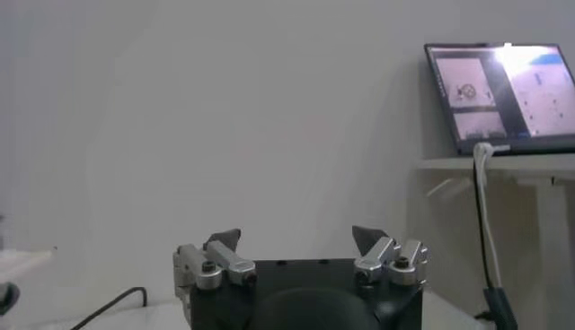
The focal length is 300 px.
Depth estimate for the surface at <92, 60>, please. 0.540 m.
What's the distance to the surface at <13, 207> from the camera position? 0.515 m.
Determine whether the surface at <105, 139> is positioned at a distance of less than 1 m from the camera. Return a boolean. True
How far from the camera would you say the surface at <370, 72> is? 0.655 m.
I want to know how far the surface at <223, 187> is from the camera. 0.588 m.
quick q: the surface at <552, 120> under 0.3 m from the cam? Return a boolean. False
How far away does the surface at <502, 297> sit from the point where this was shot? 0.413 m.
